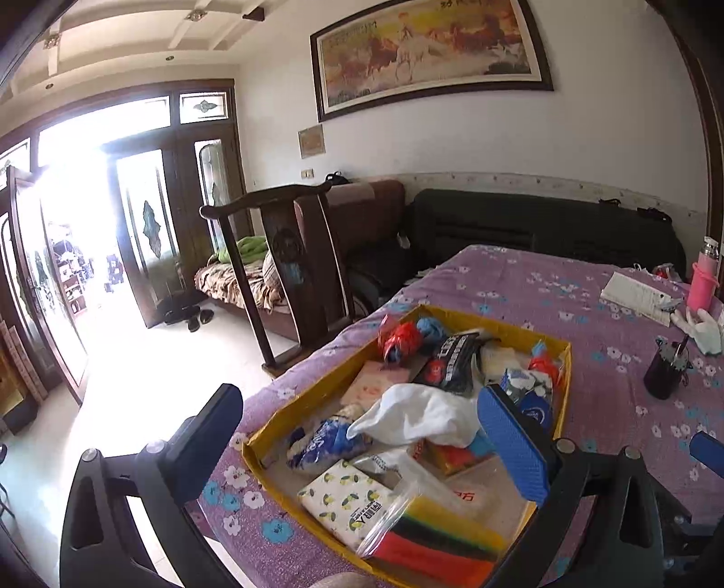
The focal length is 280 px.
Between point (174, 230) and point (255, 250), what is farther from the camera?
point (174, 230)

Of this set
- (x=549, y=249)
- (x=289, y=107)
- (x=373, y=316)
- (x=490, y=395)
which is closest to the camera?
(x=490, y=395)

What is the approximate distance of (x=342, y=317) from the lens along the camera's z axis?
1072 mm

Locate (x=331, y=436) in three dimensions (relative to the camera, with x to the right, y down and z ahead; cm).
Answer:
(-2.5, 11.6, 22.2)

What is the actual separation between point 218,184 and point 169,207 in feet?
2.188

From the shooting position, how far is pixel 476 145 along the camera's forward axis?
4.935 ft

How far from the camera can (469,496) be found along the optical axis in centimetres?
16.2

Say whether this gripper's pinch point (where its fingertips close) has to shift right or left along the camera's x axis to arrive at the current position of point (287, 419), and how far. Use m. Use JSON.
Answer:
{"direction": "left", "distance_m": 0.071}

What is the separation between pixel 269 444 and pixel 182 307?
9.753ft

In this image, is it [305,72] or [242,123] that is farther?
[242,123]

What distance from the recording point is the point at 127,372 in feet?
5.328

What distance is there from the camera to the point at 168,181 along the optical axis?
2.183 meters

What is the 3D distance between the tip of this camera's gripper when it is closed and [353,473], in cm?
11.4

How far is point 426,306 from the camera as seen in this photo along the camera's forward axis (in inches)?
16.01

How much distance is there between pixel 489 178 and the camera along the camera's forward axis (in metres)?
1.554

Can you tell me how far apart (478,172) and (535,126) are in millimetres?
531

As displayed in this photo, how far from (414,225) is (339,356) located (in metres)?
1.535

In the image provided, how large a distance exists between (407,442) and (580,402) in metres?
0.224

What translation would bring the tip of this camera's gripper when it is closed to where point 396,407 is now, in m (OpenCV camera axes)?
(0.029, 0.051, 0.087)

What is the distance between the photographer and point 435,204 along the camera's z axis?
166.7 cm

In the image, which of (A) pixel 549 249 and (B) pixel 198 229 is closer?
(A) pixel 549 249

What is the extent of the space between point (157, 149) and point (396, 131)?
7.940ft

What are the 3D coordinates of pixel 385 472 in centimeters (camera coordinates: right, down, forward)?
(1.9, 13.0, 18.6)

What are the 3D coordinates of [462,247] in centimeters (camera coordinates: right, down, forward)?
(60.5, -33.6, 155.9)

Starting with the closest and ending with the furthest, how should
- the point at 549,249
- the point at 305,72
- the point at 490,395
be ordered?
the point at 490,395
the point at 549,249
the point at 305,72

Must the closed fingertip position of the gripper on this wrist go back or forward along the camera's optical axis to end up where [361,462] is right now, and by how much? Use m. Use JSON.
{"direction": "forward", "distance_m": 0.069}

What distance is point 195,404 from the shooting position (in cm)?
134.7
